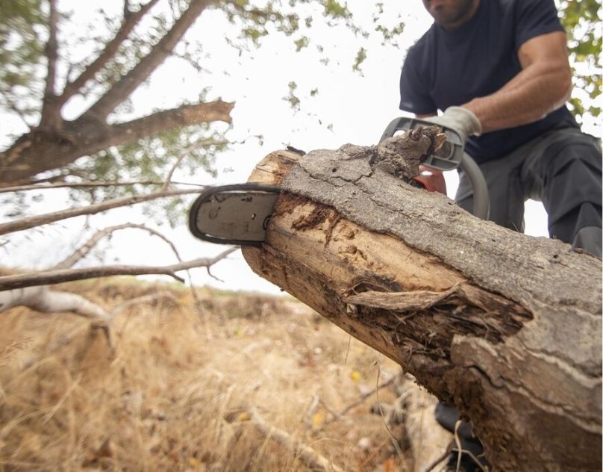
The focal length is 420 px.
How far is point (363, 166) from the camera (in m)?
0.80
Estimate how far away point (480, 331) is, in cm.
57.3
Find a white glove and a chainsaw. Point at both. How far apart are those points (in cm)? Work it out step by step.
White glove: at (458, 122), depth ≈ 106.0 cm
Chainsaw: at (260, 200), depth ≈ 78.7 cm
Difference in the image plane ≈ 52.8 cm
Depth difference = 106.0 - 78.7 = 27.3 cm
Distance = √(difference in the image plane² + depth difference²) = √(52.8² + 27.3²) = 59.4 cm
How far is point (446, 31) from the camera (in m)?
1.45
